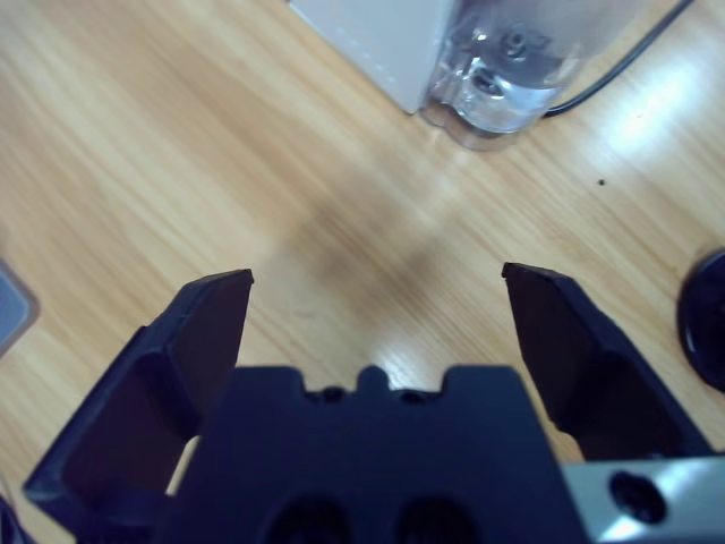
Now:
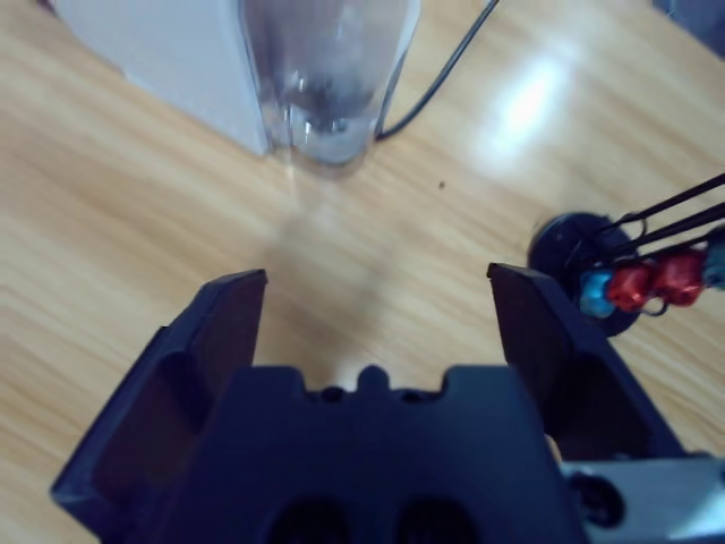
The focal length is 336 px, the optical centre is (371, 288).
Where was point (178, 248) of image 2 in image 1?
[309, 194]
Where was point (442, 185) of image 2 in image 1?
[601, 182]
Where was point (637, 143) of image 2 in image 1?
out of view
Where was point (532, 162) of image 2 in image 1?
[710, 178]
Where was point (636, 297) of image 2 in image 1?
out of view
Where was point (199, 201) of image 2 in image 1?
[338, 149]
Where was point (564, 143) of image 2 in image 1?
out of view
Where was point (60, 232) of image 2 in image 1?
[203, 154]
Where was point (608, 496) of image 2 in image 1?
on the gripper
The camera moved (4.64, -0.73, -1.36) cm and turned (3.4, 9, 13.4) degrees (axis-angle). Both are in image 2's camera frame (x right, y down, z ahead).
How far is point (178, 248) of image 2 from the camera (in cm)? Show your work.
Same point in image 1: (309, 194)
Lens distortion: small
With the camera's turn undone = (309, 194) rotated by (-3.4, -9, -13.4) degrees = (235, 235)
Shift in x = 235 − 178 = 57 px
Pixels from centre = 235 − 371 = -136 px
Depth = (focal length × move right − pixels from centre × move ahead) ÷ shift = (336 × 4.64 − (-136) × (-1.36)) ÷ 57 = (1559.04 − 184.96) ÷ 57 = 1374.08 ÷ 57 = 24.1 cm
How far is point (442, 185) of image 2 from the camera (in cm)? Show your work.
Same point in image 1: (601, 182)
Lens distortion: small
With the camera's turn undone = (601, 182) rotated by (-3.4, -9, -13.4) degrees = (503, 172)
Shift in x = 503 − 442 = 61 px
Pixels from centre = 503 − 371 = 132 px
Depth = (focal length × move right − pixels from centre × move ahead) ÷ shift = (336 × 4.64 − 132 × (-1.36)) ÷ 61 = (1559.04 − (-179.52)) ÷ 61 = 1738.56 ÷ 61 = 28.5 cm
